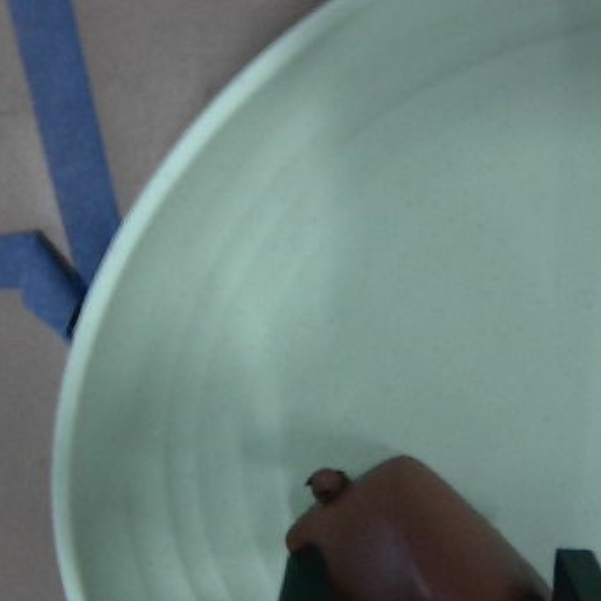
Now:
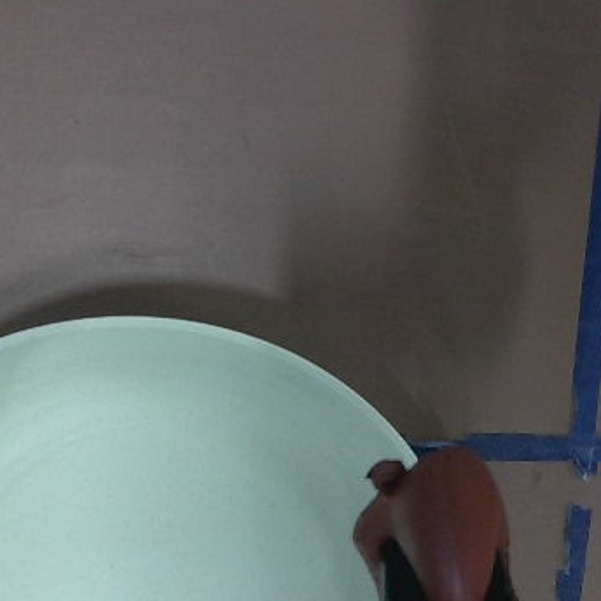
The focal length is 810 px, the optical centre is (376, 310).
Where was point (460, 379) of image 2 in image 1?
out of view
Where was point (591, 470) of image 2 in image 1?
out of view
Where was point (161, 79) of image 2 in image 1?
out of view
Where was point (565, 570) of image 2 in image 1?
out of view
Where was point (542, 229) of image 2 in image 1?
out of view
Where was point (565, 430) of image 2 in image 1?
out of view
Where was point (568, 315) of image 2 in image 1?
out of view
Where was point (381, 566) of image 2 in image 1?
on the gripper
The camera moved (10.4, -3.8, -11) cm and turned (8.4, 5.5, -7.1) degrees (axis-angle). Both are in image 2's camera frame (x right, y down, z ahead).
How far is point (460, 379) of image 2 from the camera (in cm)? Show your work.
In image 1: out of view, so can't triangulate
Depth ≈ 27.1 cm
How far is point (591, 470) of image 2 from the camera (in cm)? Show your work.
In image 1: out of view, so can't triangulate
Depth ≈ 28.4 cm
